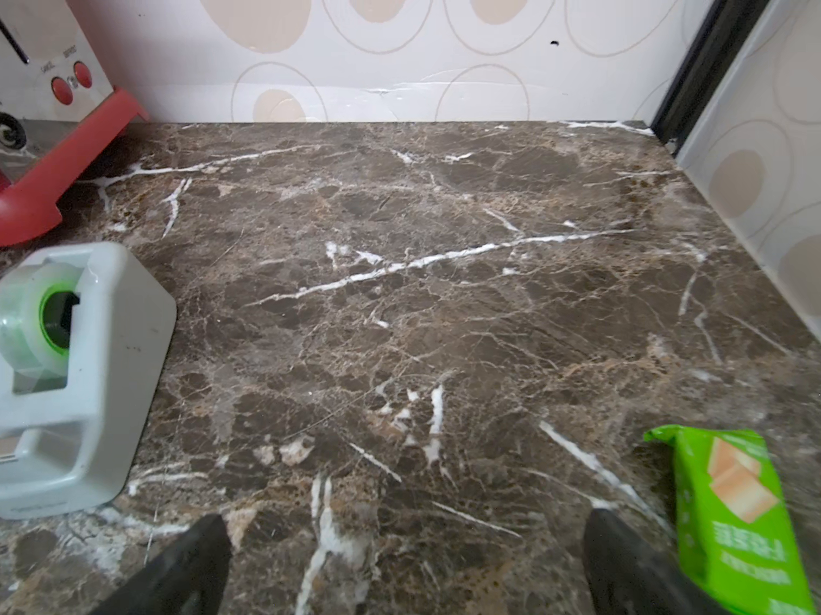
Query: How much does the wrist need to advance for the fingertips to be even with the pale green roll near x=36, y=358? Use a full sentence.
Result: The forward offset of the pale green roll near x=36, y=358 from the gripper's fingertips along the approach axis is 2.7 inches.
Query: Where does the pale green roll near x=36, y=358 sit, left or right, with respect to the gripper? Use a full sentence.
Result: The pale green roll near x=36, y=358 is positioned to the gripper's left.
